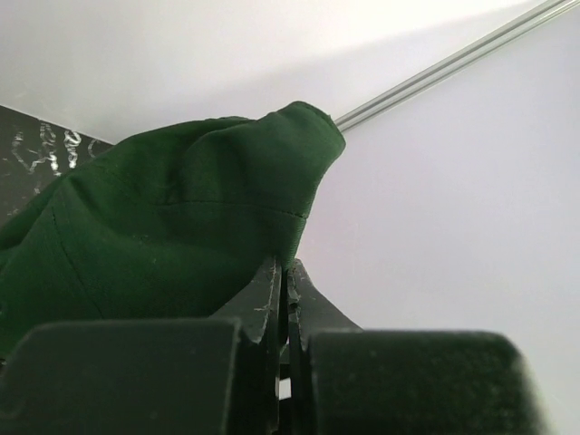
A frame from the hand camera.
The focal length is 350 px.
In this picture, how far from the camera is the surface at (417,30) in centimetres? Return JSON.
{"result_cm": 66.8}

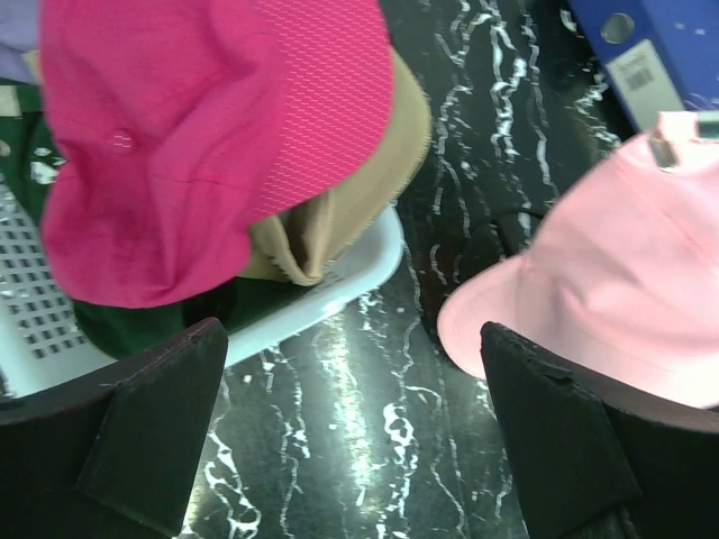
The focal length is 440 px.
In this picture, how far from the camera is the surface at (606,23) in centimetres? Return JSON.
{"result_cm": 45.4}

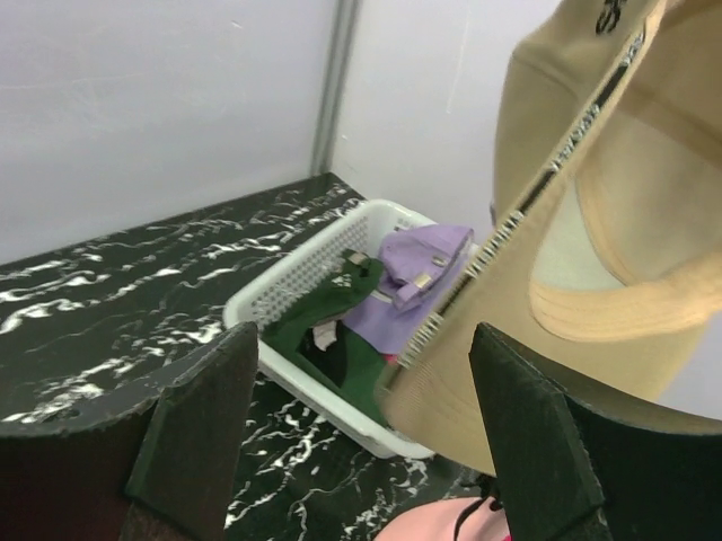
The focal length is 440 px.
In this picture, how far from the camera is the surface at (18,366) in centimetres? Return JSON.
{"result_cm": 47.5}

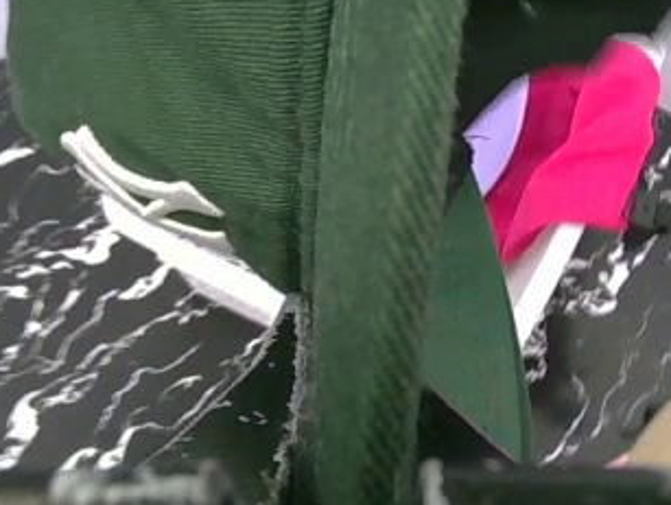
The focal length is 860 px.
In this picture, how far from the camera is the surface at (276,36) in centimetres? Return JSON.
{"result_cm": 10.4}

